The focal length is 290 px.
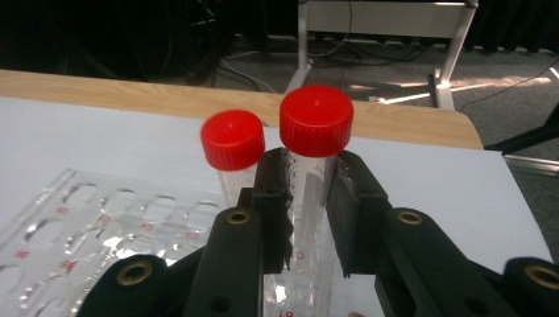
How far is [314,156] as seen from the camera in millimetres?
70

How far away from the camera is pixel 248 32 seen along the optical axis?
5.779 feet

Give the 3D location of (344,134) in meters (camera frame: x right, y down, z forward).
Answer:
(0.016, -0.006, 0.070)

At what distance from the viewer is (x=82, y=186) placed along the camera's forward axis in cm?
15.7

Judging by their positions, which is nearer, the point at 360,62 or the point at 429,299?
the point at 429,299

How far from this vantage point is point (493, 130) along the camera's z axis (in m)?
1.221

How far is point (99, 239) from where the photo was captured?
133 millimetres

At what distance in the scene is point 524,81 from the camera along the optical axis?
1.477 m

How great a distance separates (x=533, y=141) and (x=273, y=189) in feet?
4.197

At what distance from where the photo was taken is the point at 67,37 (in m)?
1.269

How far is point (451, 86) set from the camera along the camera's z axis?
1.480m

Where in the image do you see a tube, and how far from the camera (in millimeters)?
(314, 172), 75 millimeters

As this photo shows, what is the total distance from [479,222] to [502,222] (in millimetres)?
16

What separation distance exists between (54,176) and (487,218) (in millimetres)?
367

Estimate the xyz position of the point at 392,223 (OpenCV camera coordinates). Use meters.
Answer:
(0.026, 0.015, 0.065)

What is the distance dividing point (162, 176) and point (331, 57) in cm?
173.0

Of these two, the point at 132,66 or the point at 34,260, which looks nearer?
the point at 34,260

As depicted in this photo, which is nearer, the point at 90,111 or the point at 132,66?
the point at 90,111
